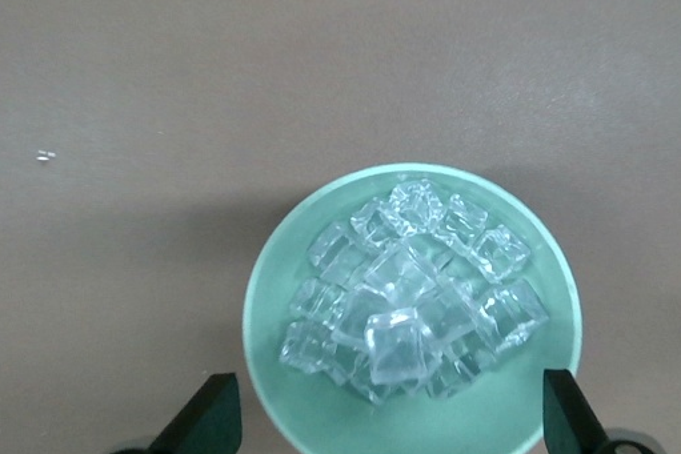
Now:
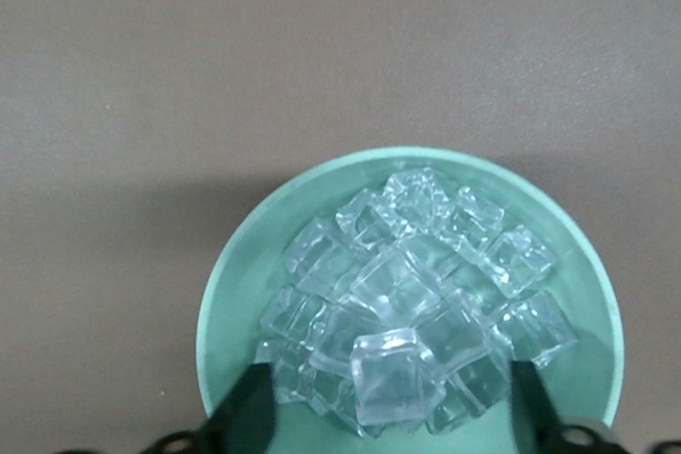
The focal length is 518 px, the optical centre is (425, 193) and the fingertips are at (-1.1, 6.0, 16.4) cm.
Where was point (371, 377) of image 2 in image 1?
[381, 348]
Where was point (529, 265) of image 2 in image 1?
[508, 256]
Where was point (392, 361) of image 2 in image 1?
[398, 332]
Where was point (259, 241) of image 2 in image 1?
[289, 242]
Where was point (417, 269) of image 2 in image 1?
[418, 261]
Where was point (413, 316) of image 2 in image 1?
[415, 298]
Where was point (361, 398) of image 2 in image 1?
[374, 364]
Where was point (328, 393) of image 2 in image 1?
[346, 364]
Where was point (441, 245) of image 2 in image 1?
[437, 242]
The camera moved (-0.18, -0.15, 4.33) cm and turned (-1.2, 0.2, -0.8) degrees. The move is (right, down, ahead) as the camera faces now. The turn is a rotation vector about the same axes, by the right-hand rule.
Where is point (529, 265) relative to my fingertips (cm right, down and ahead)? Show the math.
Same point in image 1: (508, 256)
Lens distortion: small
Without the rotation = (508, 256) rotated by (1.2, -0.2, 0.8) degrees = (505, 246)
Shift in x = 505 - 529 = -24 px
Pixels from centre = 505 - 425 = 80 px
Depth = (focal length * move right - pixels from centre * move ahead) / shift = (518 * (-0.18) - 80 * 4.33) / (-24) = (-93.24 - 346.4) / (-24) = -439.64 / (-24) = 18.3 cm
Right of the camera = (x - centre x) * depth / focal length = (529 - 425) * 18.3 / 518 = 3.7 cm
Down from the camera = (y - centre y) * depth / focal length = (265 - 193) * 18.3 / 518 = 2.5 cm
Offset = (right, down, depth) - fingertips = (3.7, 2.5, 18.3) - (-1.1, 6.0, 16.4) = (4.8, -3.5, 1.9) cm
Would closing now pinch that exact spot? no
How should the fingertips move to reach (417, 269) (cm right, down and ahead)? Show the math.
Same point in image 1: (418, 261)
Lens distortion: small
Without the rotation = (418, 261) rotated by (1.2, -0.2, 0.8) degrees = (415, 250)
Shift in y = 250 - 269 = -19 px
Pixels from centre = 250 - 193 = 57 px
Depth = (focal length * move down - pixels from centre * move ahead) / shift = (518 * (-0.15) - 57 * 4.33) / (-19) = (-77.7 - 246.81) / (-19) = -324.51 / (-19) = 17.1 cm
Right of the camera = (x - centre x) * depth / focal length = (417 - 425) * 17.1 / 518 = -0.3 cm
Down from the camera = (y - centre y) * depth / focal length = (269 - 193) * 17.1 / 518 = 2.5 cm
Offset = (right, down, depth) - fingertips = (-0.3, 2.5, 17.1) - (-1.1, 6.0, 16.4) = (0.8, -3.5, 0.7) cm
Would closing now pinch that exact spot? no
